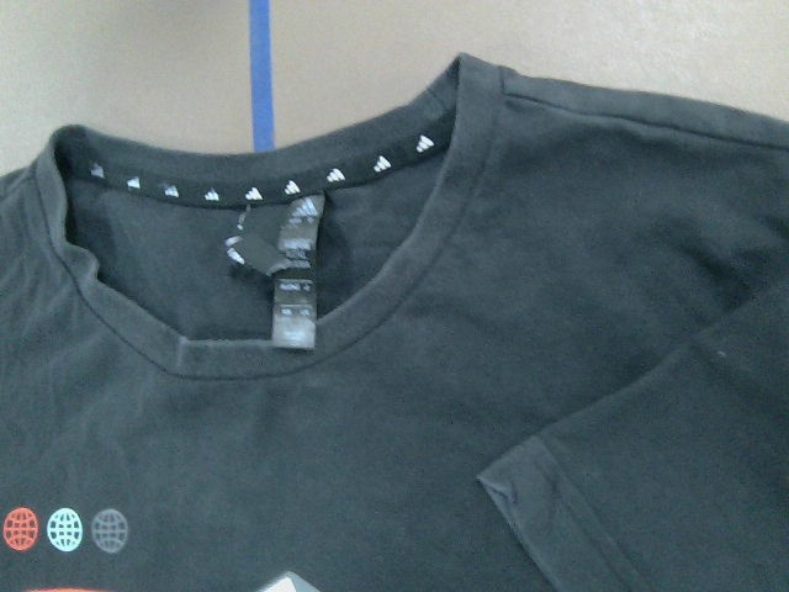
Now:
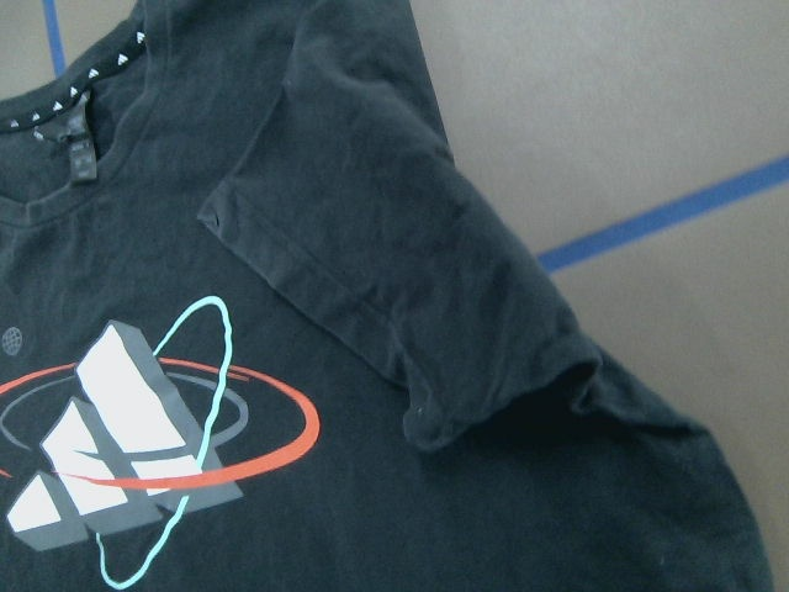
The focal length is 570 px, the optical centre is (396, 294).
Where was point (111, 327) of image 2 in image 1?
[288, 582]
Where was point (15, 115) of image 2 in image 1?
[175, 179]
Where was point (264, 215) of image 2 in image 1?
[604, 525]
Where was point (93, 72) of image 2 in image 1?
[335, 173]
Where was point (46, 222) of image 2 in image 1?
[208, 379]
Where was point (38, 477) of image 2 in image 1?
out of view
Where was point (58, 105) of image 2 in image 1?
[256, 193]
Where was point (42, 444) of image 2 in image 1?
out of view
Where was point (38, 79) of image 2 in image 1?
[224, 133]
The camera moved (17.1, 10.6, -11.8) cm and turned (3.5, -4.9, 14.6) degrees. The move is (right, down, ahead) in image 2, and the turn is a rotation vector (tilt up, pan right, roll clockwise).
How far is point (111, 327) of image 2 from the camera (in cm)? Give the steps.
Match in image 1: (288, 582)
Lens distortion: small
Without the rotation = (288, 582) rotated by (-3.5, 4.9, -14.6) degrees = (417, 637)
Disparity in y = 637 - 327 = 310 px
Pixels from centre = 637 - 294 = 343 px
Depth = (focal length · move down - pixels from centre · move ahead) / disparity = (570 · 10.6 - 343 · (-11.8)) / 310 = (6042 - (-4047.4)) / 310 = 10089.4 / 310 = 32.5 cm
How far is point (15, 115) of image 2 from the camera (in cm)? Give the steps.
Match in image 1: (175, 179)
Lens distortion: small
Without the rotation = (175, 179) rotated by (-3.5, 4.9, -14.6) degrees = (214, 268)
Disparity in x = 214 - 15 = 199 px
Pixels from centre = 214 - 396 = -182 px
Depth = (focal length · move right - pixels from centre · move ahead) / disparity = (570 · 17.1 - (-182) · (-11.8)) / 199 = (9747 - 2147.6) / 199 = 7599.4 / 199 = 38.2 cm
